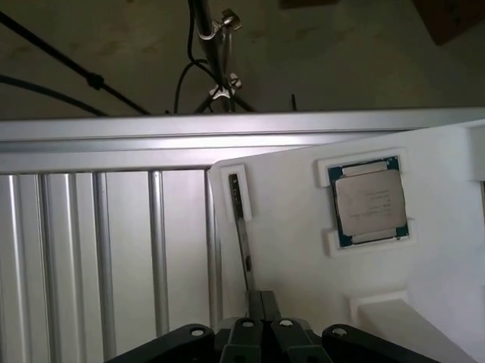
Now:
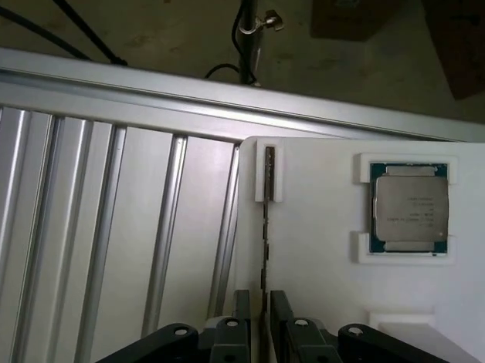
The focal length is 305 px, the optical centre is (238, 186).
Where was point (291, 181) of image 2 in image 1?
[261, 195]
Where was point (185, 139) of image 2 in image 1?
[160, 172]
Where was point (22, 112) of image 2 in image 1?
[11, 176]
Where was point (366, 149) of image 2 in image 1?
[322, 156]
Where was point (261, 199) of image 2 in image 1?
[233, 221]
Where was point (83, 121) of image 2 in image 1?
[66, 174]
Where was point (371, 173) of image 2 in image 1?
[329, 177]
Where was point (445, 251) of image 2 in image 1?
[407, 234]
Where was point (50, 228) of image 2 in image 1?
[59, 273]
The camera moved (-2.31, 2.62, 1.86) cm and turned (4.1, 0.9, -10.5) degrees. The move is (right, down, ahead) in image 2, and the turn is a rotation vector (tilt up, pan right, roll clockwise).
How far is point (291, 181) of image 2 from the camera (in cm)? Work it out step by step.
Same point in image 1: (261, 195)
Lens distortion: small
Corrected for the turn = (261, 195) rotated by (-4.1, -0.9, 10.5) degrees = (252, 220)
Shift in x = 252 - 291 = -39 px
Pixels from centre = 252 - 238 = 14 px
Depth = (focal length * move right - pixels from centre * move ahead) / shift = (305 * (-2.31) - 14 * 1.86) / (-39) = (-704.55 - 26.04) / (-39) = -730.59 / (-39) = 18.7 cm
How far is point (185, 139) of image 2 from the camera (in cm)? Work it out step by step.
Same point in image 1: (160, 172)
Lens distortion: small
Corrected for the turn = (160, 172) rotated by (-4.1, -0.9, 10.5) degrees = (157, 179)
Shift in y = 179 - 139 = 40 px
Pixels from centre = 179 - 186 = -7 px
Depth = (focal length * move down - pixels from centre * move ahead) / shift = (305 * 2.62 - (-7) * 1.86) / 40 = (799.1 - (-13.02)) / 40 = 812.12 / 40 = 20.3 cm
